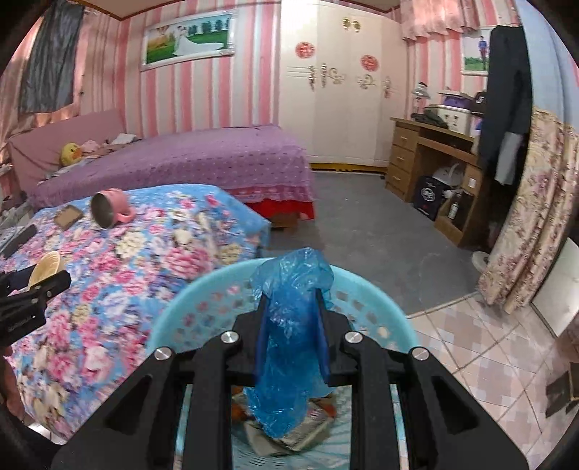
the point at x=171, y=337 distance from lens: 18 centimetres
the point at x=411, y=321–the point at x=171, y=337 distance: 86 centimetres
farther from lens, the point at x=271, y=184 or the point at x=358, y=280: the point at x=271, y=184
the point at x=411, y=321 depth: 75 centimetres
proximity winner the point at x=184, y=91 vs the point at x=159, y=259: the point at x=159, y=259
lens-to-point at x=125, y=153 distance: 128 centimetres
